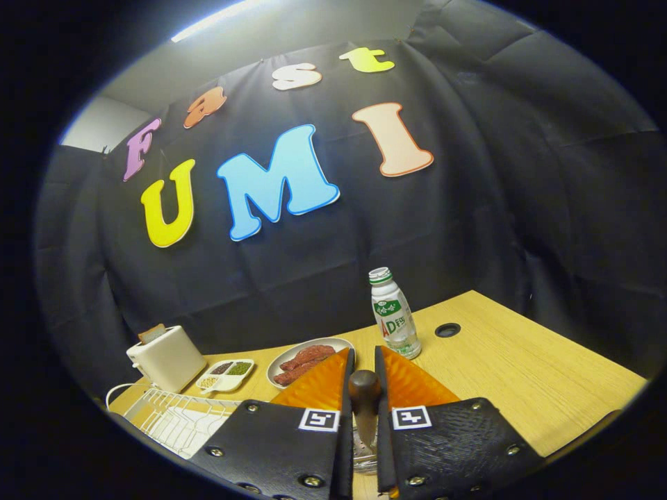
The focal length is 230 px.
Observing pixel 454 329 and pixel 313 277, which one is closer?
pixel 454 329

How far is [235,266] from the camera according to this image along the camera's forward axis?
643 millimetres

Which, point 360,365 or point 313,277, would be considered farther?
point 313,277

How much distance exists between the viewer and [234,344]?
2.123 ft

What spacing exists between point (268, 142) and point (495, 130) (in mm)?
718

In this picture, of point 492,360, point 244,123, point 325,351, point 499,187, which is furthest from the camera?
point 244,123

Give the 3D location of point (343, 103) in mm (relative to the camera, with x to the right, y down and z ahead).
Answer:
(11, -563, 609)

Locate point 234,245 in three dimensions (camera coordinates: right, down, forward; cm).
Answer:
(-29.9, -1.8, 64.2)

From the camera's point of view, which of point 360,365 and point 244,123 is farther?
point 244,123

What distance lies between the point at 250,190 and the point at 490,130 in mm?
784

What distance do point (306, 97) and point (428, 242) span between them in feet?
2.287

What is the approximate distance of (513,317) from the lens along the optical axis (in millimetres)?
329

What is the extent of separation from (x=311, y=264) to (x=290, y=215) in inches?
6.66

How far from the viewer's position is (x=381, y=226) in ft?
1.989

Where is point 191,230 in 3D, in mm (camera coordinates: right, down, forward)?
(-475, -76, 648)

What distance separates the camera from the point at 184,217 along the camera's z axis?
0.647m

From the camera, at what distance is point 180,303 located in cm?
65.2

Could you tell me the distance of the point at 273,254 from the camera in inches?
24.97

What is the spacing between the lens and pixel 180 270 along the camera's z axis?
65.1cm

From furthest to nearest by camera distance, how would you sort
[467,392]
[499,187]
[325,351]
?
[499,187] > [325,351] > [467,392]

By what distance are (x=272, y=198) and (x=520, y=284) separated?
2.788 feet

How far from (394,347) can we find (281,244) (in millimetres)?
431

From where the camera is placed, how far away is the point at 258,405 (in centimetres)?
6.7
